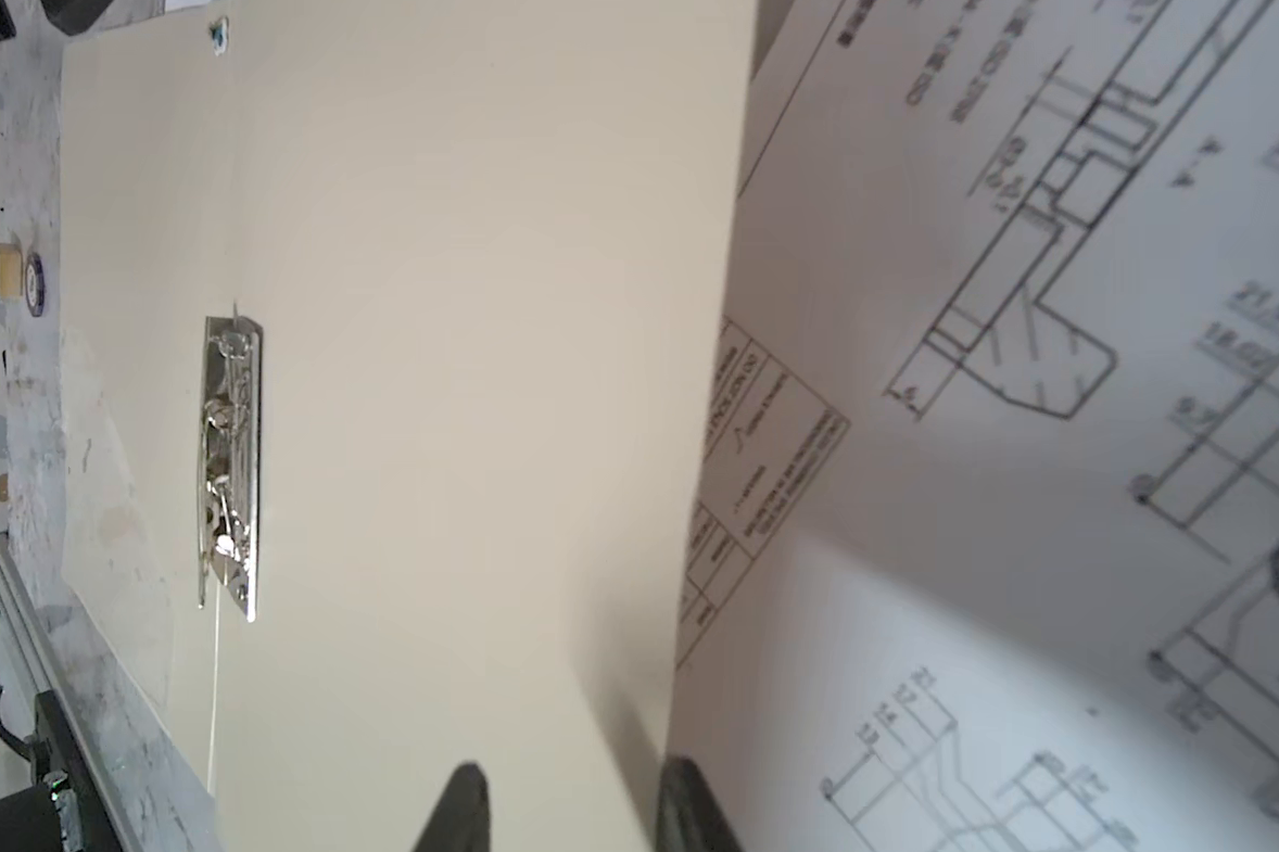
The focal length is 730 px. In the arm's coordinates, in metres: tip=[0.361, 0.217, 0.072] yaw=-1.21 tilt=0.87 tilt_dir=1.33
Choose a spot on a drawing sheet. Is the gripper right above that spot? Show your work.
Drawing sheet: at (1157, 645)
Going straight down, the gripper lands at: (768, 680)
Gap right in the picture ≈ 0.055 m
Gap up in the picture ≈ 0.019 m
Picture right, in the arm's axes = (cos(yaw), sin(yaw)) = (cos(-1.21), sin(-1.21)) = (0.353, -0.936)
Picture up, in the arm's axes = (-sin(yaw), cos(yaw)) = (0.936, 0.353)
Move = gap right * picture right + gap up * picture up = 0.055 * (0.353, -0.936) + 0.019 * (0.936, 0.353) = (0.037, -0.045) m
New position = tip + move = (0.361, 0.217) + (0.037, -0.045) = (0.398, 0.172) m
Length of the move = sqrt(0.037^2 + (-0.045)^2) = 0.058 m
Lined up (within 0.02 m)? 0.058 >= 0.02, so no
